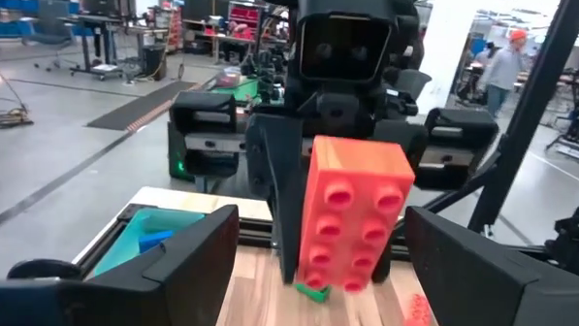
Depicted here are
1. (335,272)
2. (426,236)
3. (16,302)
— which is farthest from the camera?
(335,272)

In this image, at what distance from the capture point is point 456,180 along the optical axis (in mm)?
200

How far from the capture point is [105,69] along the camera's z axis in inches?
207.34

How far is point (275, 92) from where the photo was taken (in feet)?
5.076

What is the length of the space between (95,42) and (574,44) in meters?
6.417

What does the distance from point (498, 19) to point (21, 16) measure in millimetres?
7560

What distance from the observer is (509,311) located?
0.060 m

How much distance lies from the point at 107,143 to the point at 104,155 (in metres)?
0.325

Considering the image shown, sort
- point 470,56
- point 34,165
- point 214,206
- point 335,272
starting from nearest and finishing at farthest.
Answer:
point 335,272 < point 214,206 < point 34,165 < point 470,56

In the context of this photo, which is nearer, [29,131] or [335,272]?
[335,272]

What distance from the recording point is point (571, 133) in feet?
14.484

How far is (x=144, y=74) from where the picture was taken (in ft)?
18.102

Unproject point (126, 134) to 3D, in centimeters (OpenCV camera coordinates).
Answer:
(-174.7, -30.6, 341.5)

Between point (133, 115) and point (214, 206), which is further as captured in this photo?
point (133, 115)

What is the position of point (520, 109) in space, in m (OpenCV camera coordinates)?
(0.398, -0.093, 0.525)

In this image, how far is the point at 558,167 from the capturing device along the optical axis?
13.073 ft

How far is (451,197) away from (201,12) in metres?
5.810

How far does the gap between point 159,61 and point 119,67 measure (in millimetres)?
646

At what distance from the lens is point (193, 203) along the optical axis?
762 mm

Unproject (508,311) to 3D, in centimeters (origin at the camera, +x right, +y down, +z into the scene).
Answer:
(4.4, 3.0, 6.0)

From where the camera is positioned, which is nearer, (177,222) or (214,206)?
(177,222)

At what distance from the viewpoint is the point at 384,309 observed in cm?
53.2

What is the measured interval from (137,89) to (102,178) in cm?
294.5
